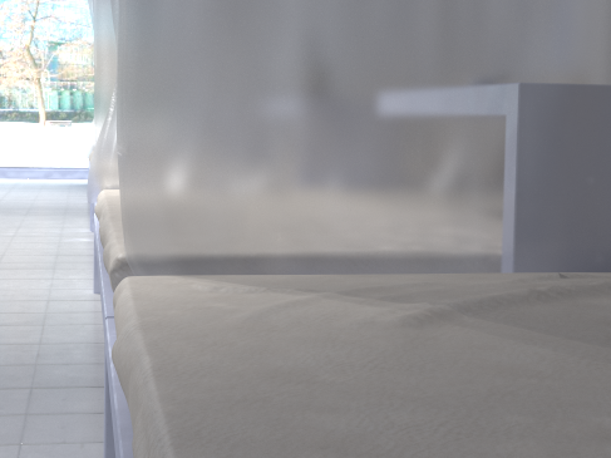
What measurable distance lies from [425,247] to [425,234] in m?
0.03

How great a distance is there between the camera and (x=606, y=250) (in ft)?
7.28

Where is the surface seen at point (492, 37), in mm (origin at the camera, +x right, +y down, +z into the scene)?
(361, -371, 2148)

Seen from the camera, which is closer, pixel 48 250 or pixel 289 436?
pixel 289 436

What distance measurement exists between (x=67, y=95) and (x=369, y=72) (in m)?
11.3

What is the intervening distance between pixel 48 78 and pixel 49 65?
0.15m

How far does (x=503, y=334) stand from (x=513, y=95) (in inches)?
34.0

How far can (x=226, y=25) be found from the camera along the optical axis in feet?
6.68

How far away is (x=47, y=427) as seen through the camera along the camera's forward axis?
2386 millimetres

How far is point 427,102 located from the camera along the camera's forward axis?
213 cm

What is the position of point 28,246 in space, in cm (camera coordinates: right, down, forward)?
(-140, 9, 558)

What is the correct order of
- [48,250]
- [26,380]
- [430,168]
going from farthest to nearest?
[48,250], [26,380], [430,168]

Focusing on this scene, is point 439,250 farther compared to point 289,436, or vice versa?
point 439,250

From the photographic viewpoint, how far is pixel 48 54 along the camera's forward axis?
503 inches

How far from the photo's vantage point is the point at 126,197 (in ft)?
6.54

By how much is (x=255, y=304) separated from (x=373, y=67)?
0.66 m

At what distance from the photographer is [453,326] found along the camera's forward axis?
4.71 feet

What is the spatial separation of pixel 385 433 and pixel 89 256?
441 centimetres

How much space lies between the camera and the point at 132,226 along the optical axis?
6.55 feet

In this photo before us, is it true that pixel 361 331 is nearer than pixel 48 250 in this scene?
Yes

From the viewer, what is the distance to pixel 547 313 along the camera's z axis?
1563 mm

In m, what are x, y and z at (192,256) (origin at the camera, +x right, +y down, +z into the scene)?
(-0.20, 0.05, 2.01)

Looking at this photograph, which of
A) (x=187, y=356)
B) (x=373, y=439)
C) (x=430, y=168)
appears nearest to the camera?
(x=373, y=439)
